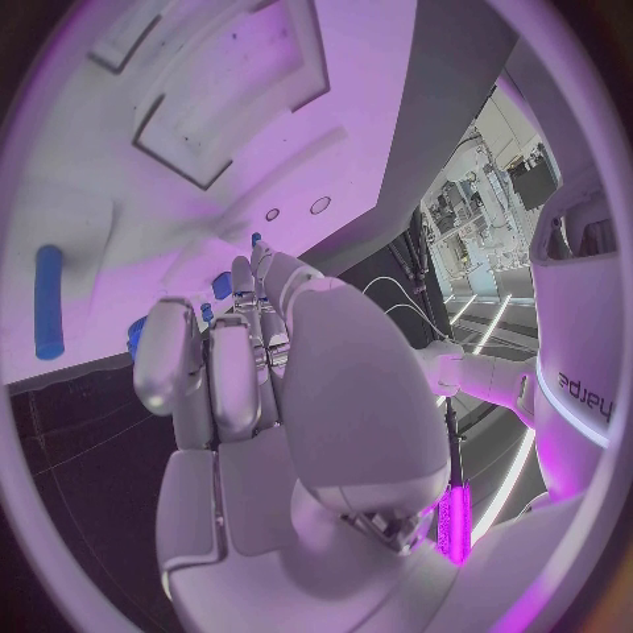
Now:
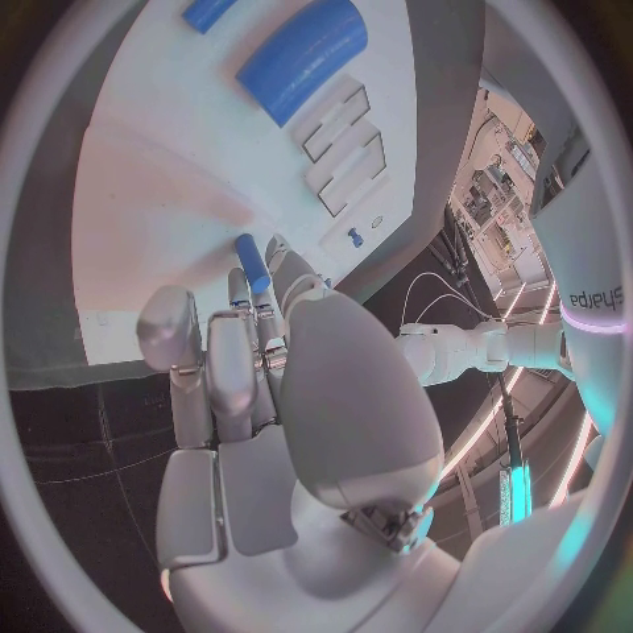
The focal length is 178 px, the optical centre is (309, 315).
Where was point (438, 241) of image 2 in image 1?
[400, 242]
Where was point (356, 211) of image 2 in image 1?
[280, 184]
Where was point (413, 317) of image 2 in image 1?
hidden
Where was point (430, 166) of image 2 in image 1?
[414, 148]
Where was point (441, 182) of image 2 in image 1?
[420, 177]
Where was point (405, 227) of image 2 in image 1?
[365, 220]
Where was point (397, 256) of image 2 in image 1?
[351, 251]
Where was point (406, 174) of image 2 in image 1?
[378, 145]
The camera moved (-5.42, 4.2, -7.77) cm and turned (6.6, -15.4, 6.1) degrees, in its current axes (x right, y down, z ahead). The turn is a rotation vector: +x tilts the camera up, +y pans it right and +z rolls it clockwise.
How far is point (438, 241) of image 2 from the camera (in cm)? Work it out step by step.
In image 1: (400, 242)
Lens distortion: too large to triangulate
Depth ≈ 64.7 cm
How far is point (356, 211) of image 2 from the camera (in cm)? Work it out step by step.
In image 1: (280, 184)
Lens distortion: too large to triangulate
Depth ≈ 20.2 cm
